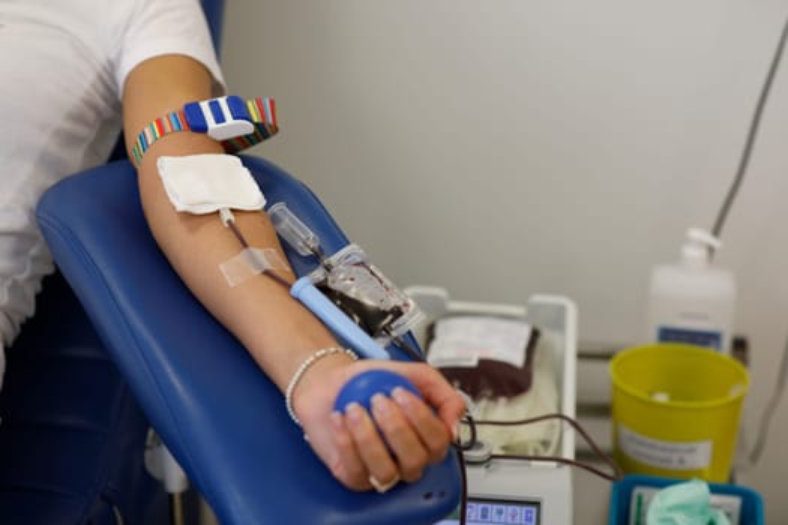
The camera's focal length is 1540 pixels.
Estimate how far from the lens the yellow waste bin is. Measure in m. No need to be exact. 1.7 metres.
